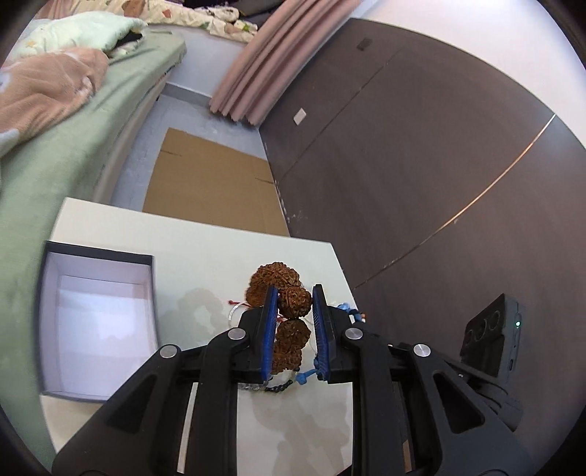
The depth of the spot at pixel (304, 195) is 1103 mm.
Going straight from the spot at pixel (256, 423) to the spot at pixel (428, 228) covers 676 mm.
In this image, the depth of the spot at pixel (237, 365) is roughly 67 mm.
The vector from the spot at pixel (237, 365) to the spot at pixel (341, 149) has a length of 1015 mm.
